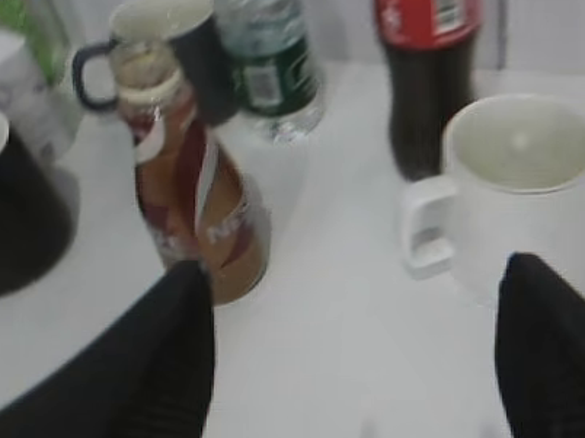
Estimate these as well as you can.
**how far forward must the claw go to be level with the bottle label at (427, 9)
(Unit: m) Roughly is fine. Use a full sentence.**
The bottle label at (427, 9) lies ahead of the gripper tips, along the gripper axis, by 0.27 metres.

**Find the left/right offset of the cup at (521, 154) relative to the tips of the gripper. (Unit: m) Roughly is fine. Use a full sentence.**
To line the gripper up with the cup at (521, 154), it needs to move 0.10 metres to the right.

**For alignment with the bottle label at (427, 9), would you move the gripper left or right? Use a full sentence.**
In this image, the bottle label at (427, 9) sits on the gripper's right.

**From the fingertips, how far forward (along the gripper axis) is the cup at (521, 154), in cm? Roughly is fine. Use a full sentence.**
Counting only the direction the gripper points, the cup at (521, 154) is ahead of the jaw tips by 26 centimetres.

